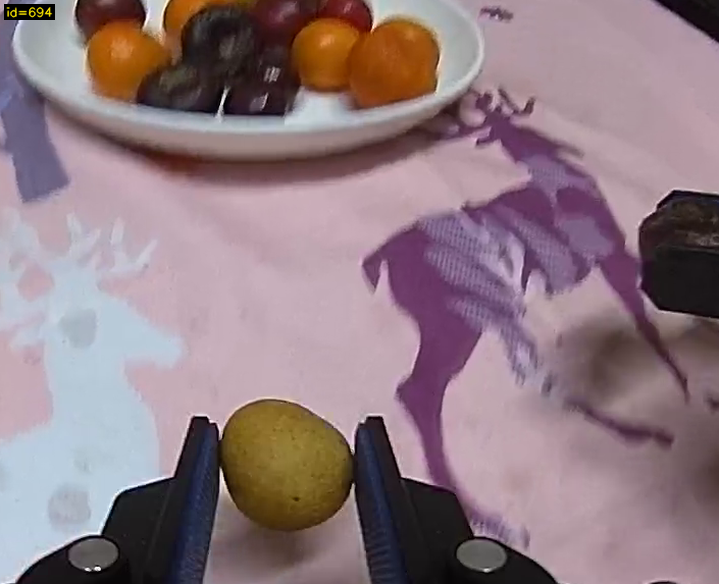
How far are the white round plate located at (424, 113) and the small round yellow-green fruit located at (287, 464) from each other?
19.4 centimeters.
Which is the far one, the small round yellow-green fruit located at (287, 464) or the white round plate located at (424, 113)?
The white round plate.
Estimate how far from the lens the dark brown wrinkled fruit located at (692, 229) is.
15.2 centimeters.
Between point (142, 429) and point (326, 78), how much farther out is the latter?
11.2 centimeters.
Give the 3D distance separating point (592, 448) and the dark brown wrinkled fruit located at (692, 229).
8.4 centimeters.
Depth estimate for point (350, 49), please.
27.9 centimeters.
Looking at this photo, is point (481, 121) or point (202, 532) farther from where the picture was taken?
Point (481, 121).
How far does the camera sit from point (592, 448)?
19.8 centimeters.
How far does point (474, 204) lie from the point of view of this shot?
27.0 centimeters.
